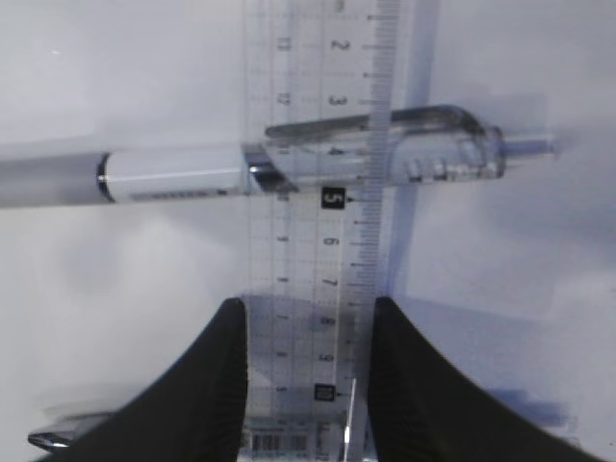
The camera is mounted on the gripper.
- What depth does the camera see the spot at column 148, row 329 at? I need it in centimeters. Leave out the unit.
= 12.7
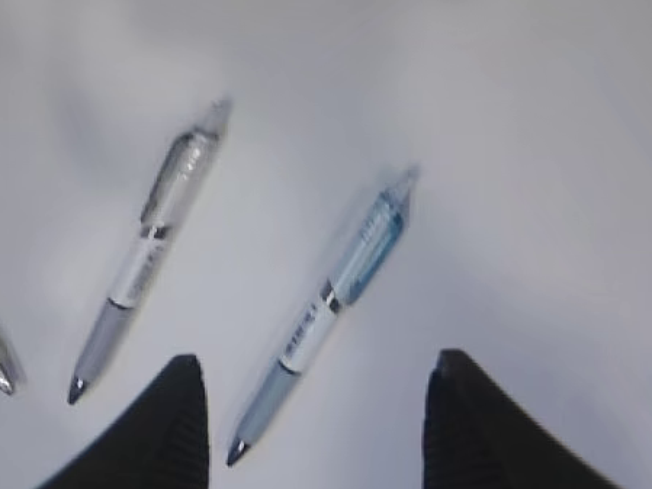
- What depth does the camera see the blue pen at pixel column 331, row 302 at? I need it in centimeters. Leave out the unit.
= 28.7
